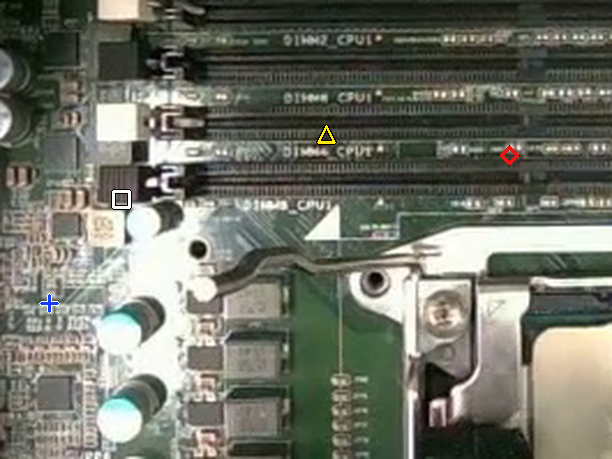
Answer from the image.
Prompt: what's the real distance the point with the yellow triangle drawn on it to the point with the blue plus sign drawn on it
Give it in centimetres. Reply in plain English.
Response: Between the point with the yellow triangle drawn on it and the point with the blue plus sign drawn on it, the distance is 6.0 centimeters.

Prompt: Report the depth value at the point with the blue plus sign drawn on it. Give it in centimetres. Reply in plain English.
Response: The distance between the lens and the point with the blue plus sign drawn on it is 17.9 centimeters.

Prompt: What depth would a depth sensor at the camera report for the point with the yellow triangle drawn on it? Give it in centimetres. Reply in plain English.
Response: The point with the yellow triangle drawn on it sits 16.9 centimeters from the camera.

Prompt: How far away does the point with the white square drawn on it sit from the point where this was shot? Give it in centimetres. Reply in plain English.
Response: The z-distance from the camera to the point with the white square drawn on it is 15.7 centimeters.

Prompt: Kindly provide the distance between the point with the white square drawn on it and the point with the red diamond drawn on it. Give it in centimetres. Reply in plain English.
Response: The point with the red diamond drawn on it lies at a distance from the point with the white square drawn on it of about 6.9 centimeters.

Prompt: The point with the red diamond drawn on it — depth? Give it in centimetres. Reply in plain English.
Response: The distance between the lens and the point with the red diamond drawn on it is 16.6 centimeters.

